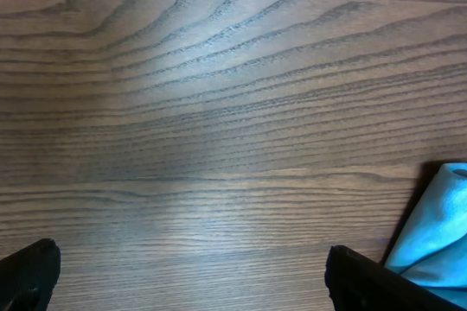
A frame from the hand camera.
| the light blue T-shirt near (436,229) distance along gripper axis | 11.6 cm. |
| sideways offset of the light blue T-shirt near (436,229) from fingertips | Right 20.7 cm. |
